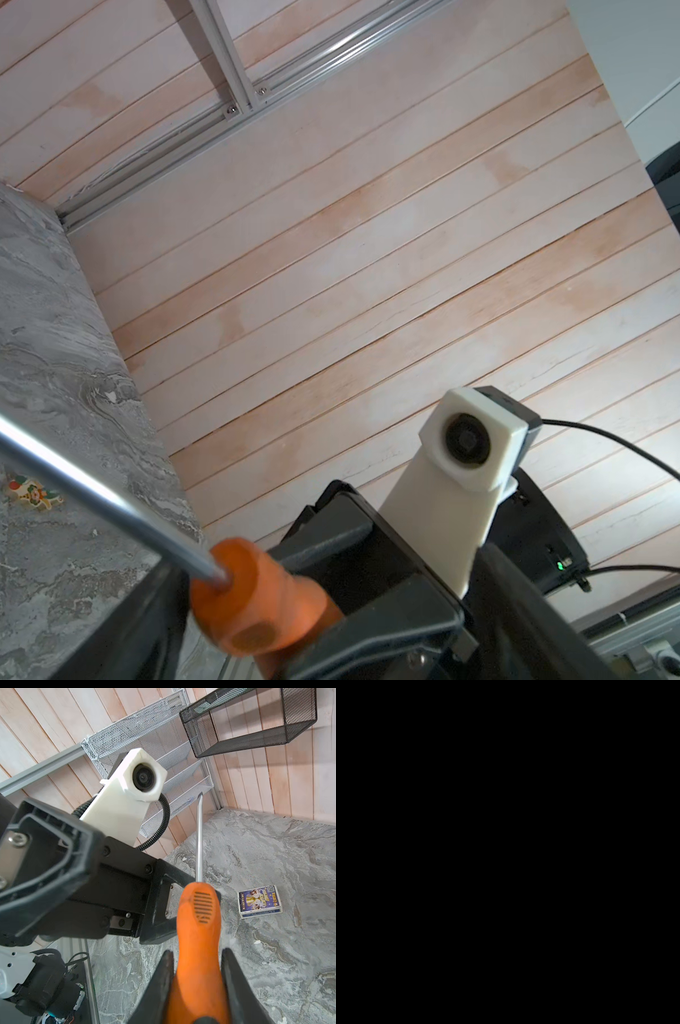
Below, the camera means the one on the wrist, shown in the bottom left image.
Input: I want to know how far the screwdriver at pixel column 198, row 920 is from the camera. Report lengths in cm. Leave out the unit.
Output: 8
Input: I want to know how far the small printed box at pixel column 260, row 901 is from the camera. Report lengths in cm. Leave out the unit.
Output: 39
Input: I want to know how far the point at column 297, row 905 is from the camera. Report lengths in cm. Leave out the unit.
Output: 36
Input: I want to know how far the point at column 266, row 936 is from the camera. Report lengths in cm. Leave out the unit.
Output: 35
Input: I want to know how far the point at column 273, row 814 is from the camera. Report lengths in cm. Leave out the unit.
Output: 65
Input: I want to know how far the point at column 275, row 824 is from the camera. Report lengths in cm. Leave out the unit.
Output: 57
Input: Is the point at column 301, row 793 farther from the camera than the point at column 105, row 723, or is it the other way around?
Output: point at column 105, row 723
